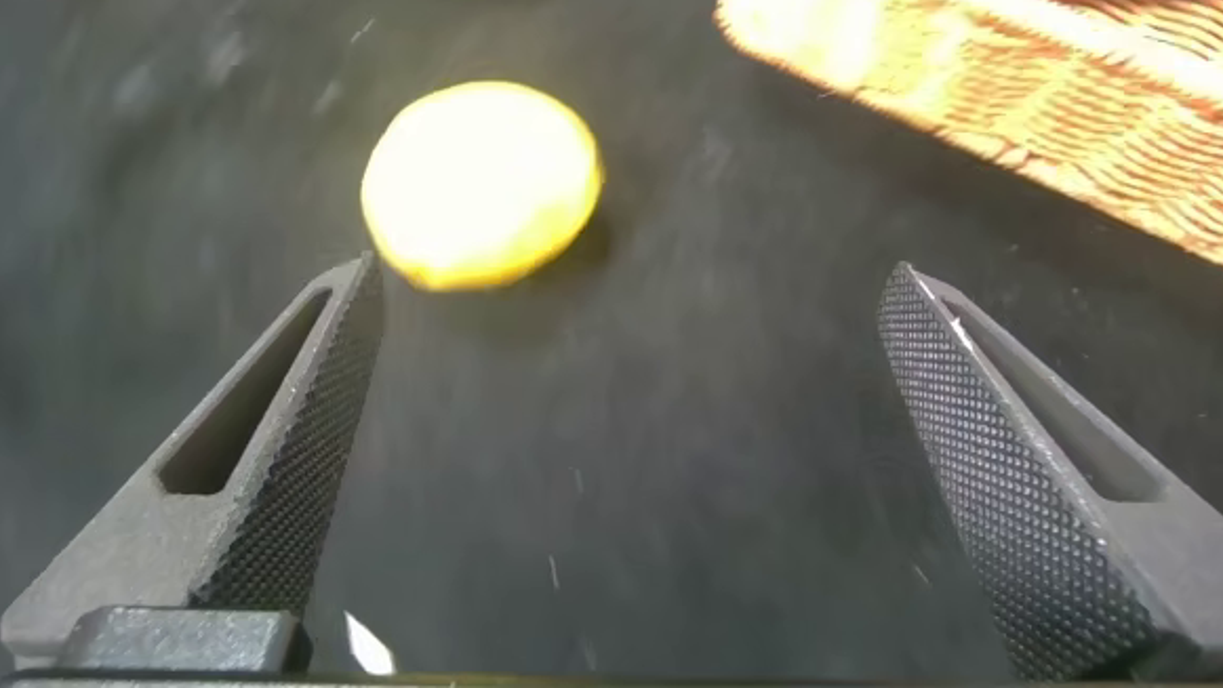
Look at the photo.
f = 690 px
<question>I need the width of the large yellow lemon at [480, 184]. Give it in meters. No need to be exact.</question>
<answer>Probably around 0.08 m.</answer>
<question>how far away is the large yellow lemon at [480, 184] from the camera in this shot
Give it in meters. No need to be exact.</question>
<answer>It's 0.22 m away.</answer>
